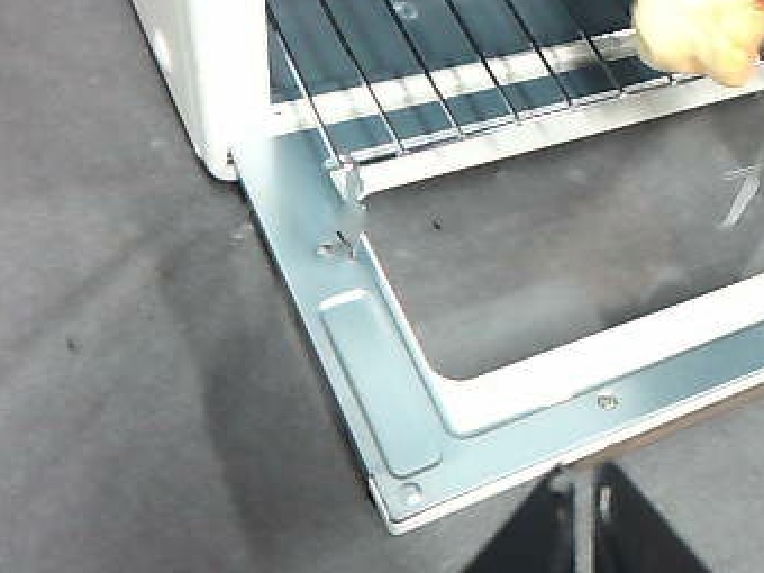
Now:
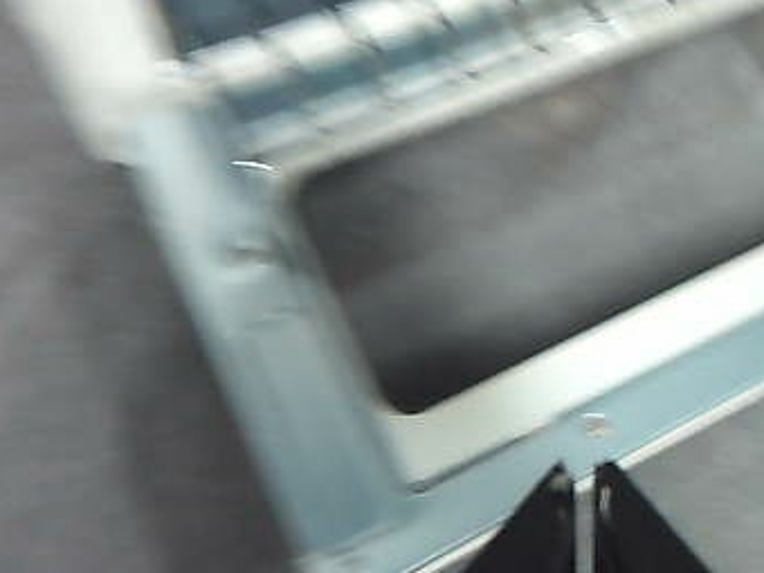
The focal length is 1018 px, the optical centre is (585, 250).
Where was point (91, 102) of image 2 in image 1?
[219, 119]
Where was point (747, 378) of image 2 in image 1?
[729, 381]
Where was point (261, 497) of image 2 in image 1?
[320, 456]
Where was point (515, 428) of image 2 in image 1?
[544, 398]
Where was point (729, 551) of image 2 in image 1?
[710, 531]
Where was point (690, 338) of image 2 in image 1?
[683, 348]
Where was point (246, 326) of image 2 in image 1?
[329, 306]
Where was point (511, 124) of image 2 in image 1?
[534, 185]
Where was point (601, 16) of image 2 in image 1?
[610, 108]
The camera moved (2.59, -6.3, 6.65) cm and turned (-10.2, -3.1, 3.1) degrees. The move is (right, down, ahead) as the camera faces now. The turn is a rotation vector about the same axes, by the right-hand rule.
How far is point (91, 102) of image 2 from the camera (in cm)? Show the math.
Same point in image 1: (219, 119)
Lens distortion: small
Corrected for the turn = (219, 119) rotated by (10.2, 3.1, -3.1) degrees = (256, -48)
Shift in x = 256 - 91 = 165 px
Pixels from centre = 256 - 585 = -329 px
Depth = (focal length * move right - pixels from centre * move ahead) / shift = (1018 * 2.59 - (-329) * 6.65) / 165 = (2636.62 - (-2187.85)) / 165 = 4824.47 / 165 = 29.2 cm
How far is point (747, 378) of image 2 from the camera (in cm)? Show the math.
Same point in image 1: (729, 381)
Lens distortion: small
Corrected for the turn = (729, 381) rotated by (10.2, 3.1, -3.1) degrees = (787, 190)
Shift in y = 190 - 378 = -188 px
Pixels from centre = 190 - 250 = -60 px
Depth = (focal length * move down - pixels from centre * move ahead) / shift = (1018 * (-6.3) - (-60) * 6.65) / (-188) = (-6413.4 - (-399)) / (-188) = -6014.4 / (-188) = 32.0 cm
